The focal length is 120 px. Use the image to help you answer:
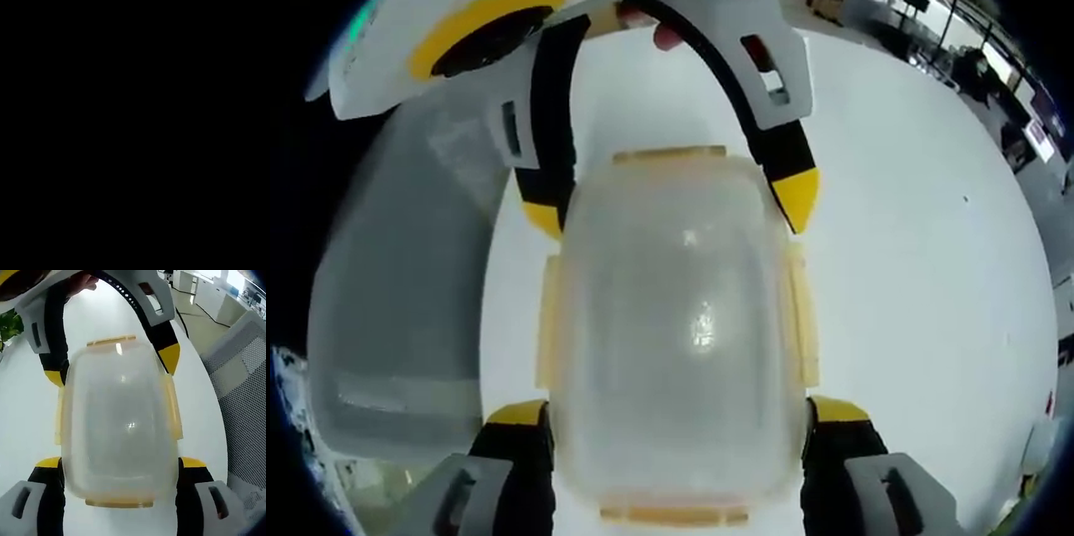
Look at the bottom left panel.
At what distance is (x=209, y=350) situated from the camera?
18.3 centimetres

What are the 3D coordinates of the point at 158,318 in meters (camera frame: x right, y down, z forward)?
(0.020, -0.061, 0.067)

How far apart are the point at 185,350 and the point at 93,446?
0.24m

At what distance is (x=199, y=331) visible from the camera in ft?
4.19

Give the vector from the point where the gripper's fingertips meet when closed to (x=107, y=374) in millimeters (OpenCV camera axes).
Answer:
(-18, -84, 5)

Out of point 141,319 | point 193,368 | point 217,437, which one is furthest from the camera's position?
point 193,368

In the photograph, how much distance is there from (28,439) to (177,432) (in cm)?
27.6

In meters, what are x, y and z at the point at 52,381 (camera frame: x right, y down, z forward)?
(-0.091, -0.025, 0.110)

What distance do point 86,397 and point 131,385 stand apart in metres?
0.05

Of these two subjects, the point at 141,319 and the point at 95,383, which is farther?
the point at 95,383

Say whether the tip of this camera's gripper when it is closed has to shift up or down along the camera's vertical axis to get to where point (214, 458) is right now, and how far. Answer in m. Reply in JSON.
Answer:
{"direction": "down", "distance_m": 0.040}

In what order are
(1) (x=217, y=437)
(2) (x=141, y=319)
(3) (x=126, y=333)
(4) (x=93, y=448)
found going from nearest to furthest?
1. (2) (x=141, y=319)
2. (4) (x=93, y=448)
3. (1) (x=217, y=437)
4. (3) (x=126, y=333)

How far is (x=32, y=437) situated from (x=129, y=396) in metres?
0.22

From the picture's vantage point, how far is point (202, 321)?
1.37m

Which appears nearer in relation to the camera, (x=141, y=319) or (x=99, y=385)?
(x=141, y=319)

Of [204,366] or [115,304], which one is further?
[115,304]

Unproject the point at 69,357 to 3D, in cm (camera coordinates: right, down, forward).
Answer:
(-14.0, -10.2, 22.1)

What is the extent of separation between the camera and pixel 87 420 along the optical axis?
0.12 meters

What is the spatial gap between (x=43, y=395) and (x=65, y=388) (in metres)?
0.14

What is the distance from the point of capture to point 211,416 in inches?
6.62

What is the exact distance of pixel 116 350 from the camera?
0.430ft

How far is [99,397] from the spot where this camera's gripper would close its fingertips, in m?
0.06

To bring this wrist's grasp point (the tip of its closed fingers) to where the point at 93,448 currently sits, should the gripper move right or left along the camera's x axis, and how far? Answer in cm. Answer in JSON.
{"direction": "left", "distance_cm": 2.9}

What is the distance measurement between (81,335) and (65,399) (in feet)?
0.75

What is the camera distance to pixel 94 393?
0.12 m

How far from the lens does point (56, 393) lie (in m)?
0.19

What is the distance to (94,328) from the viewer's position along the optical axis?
0.25 m
